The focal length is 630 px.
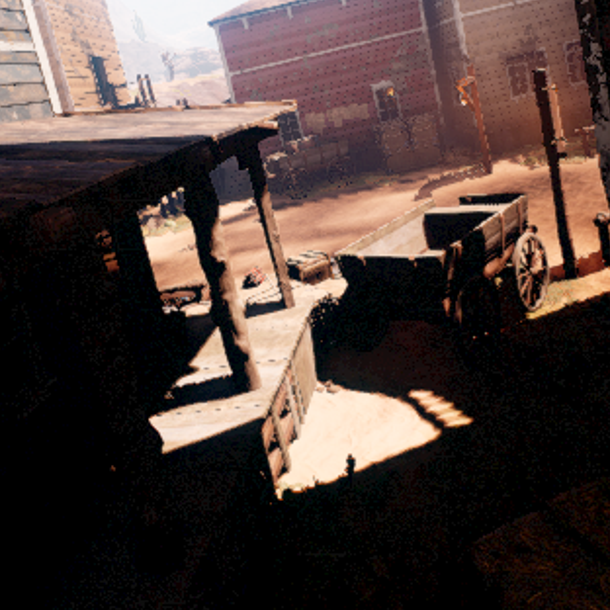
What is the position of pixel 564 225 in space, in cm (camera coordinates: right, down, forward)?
(410, -129, 1007)

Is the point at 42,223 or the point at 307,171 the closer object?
the point at 42,223

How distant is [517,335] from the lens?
29.5 ft

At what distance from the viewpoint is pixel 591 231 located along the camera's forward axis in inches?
485

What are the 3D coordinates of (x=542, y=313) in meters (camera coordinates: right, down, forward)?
(3.44, 0.08, 9.45)

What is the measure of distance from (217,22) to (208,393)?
19.8 meters

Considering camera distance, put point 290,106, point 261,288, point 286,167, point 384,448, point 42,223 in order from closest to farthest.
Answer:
point 42,223
point 384,448
point 290,106
point 261,288
point 286,167

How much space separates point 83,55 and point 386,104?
41.5ft

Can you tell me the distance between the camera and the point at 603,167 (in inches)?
159

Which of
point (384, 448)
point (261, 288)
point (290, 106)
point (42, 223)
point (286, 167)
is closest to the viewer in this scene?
point (42, 223)

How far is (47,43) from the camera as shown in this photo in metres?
21.4

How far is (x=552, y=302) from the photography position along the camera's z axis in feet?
32.0

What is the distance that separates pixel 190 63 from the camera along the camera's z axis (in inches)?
2767

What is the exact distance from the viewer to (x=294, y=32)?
23053 mm

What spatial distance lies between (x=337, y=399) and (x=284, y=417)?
3.46 ft

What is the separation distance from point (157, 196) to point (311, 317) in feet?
16.7

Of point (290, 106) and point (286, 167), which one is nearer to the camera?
point (290, 106)

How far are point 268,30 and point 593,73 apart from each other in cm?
2158

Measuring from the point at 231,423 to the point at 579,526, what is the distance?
3116mm

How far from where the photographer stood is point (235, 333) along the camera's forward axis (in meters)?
6.56

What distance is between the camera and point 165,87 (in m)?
54.2

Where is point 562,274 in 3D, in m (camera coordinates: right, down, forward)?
(4.24, -0.55, 10.64)
